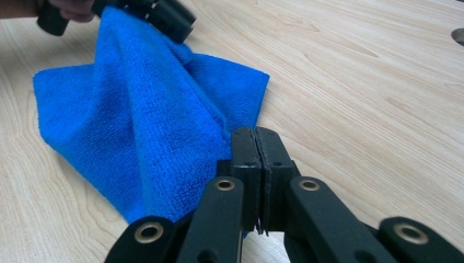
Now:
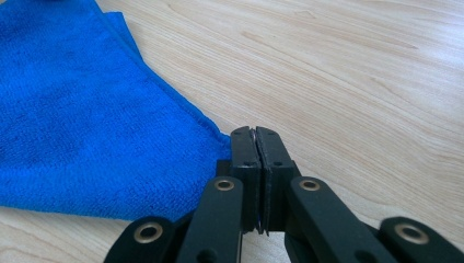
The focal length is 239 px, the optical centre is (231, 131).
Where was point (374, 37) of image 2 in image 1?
out of view
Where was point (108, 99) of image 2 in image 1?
hidden
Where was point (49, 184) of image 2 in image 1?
hidden
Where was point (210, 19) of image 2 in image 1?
[351, 77]
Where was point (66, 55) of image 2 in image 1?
[217, 93]
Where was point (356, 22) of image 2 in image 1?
out of view
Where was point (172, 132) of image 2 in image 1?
hidden
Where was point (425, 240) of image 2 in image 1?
on the gripper
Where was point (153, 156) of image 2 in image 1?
hidden
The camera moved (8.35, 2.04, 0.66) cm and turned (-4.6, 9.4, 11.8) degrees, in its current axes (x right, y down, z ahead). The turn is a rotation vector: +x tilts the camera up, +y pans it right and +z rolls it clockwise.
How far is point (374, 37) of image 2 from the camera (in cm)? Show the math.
Match in image 1: out of view, so can't triangulate
Depth by eye: about 21.5 cm
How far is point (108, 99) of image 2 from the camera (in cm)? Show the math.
Match in image 1: hidden, so can't triangulate
Depth by eye: about 17.5 cm
